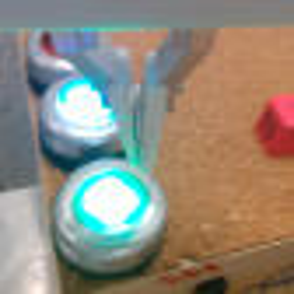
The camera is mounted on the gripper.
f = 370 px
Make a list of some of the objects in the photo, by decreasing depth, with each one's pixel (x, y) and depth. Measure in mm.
1. red cube: [274, 127]; 287 mm
2. round silver push light: [43, 64]; 283 mm
3. round silver push light: [75, 120]; 242 mm
4. round silver push light: [110, 218]; 206 mm

